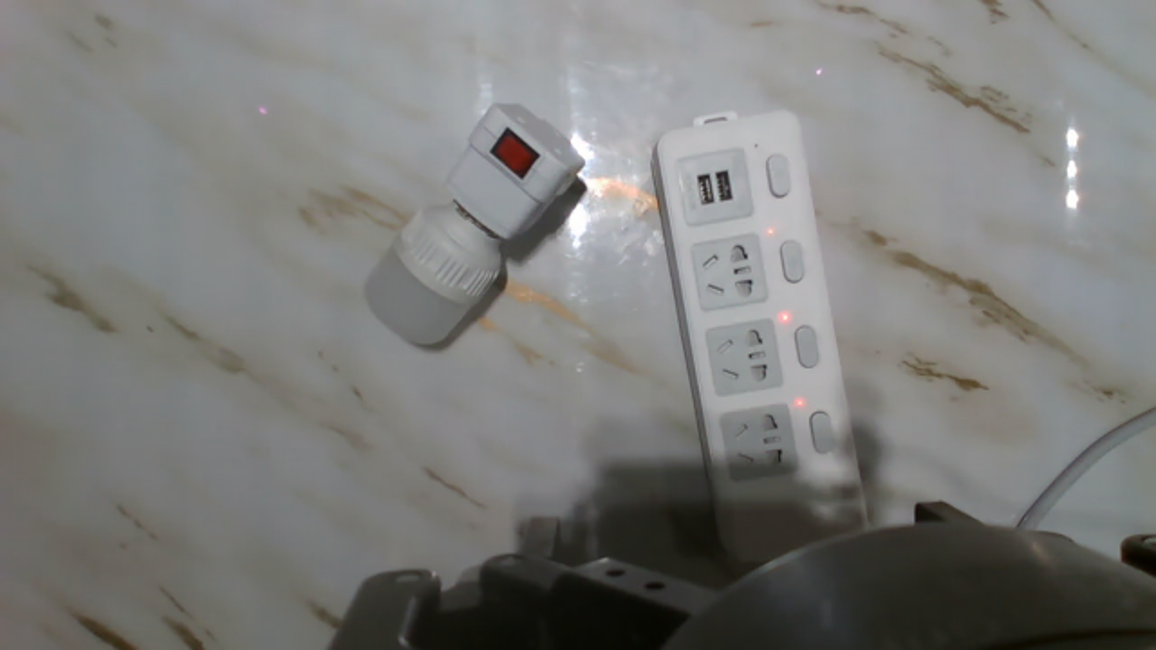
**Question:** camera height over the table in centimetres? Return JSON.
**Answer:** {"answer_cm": 42.6}

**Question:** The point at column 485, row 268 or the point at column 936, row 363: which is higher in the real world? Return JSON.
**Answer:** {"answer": "point at column 485, row 268"}

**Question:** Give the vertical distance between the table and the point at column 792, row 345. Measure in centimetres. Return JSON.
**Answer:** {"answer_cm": 3.0}

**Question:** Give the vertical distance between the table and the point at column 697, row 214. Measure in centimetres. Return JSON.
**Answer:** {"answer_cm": 2.9}

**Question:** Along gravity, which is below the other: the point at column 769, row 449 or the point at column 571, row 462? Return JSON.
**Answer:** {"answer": "point at column 571, row 462"}

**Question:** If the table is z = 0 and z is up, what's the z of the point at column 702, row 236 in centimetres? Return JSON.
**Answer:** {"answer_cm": 2.9}

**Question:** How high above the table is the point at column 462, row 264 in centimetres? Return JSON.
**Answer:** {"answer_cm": 5.0}

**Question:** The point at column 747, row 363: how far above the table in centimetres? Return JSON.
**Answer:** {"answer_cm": 3.1}

